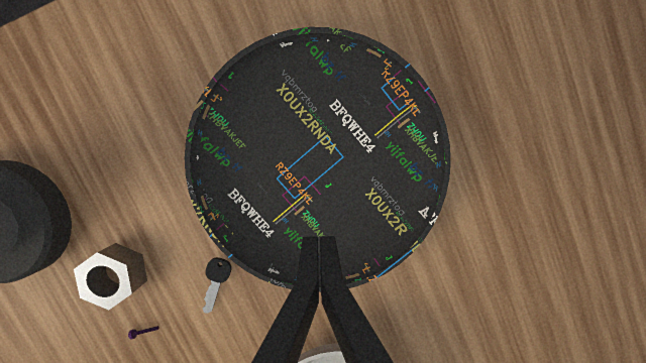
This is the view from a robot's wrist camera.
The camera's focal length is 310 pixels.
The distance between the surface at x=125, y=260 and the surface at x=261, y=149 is 12.8 cm.
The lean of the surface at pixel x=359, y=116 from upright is 90°.
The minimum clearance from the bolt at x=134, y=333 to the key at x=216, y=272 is 3.9 cm.
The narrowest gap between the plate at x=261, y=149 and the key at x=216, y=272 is 2.1 cm.
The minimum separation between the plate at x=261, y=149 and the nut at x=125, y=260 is 6.5 cm.
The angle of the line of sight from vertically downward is 8°.
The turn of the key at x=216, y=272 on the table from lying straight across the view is 71°.
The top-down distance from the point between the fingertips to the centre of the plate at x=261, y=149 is 3.3 cm.
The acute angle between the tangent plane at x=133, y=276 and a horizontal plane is 88°.
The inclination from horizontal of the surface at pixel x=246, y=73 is 42°.
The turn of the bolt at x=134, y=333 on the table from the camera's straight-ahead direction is 72°.
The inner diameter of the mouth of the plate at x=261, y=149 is 17.2 cm.
